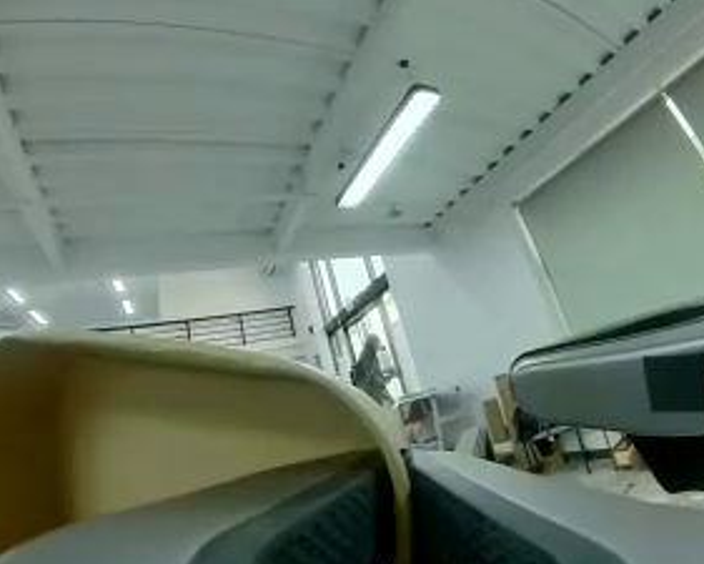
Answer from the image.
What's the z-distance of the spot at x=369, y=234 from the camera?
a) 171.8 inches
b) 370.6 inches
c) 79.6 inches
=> a) 171.8 inches
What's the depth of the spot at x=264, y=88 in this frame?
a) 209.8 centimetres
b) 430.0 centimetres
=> a) 209.8 centimetres
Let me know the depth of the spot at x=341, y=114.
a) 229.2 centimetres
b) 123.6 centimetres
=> a) 229.2 centimetres
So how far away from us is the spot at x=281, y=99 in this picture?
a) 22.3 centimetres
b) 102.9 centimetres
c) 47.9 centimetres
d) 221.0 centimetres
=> d) 221.0 centimetres
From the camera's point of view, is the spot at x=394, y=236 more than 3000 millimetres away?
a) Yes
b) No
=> a) Yes
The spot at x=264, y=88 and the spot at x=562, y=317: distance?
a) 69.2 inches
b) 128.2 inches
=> b) 128.2 inches
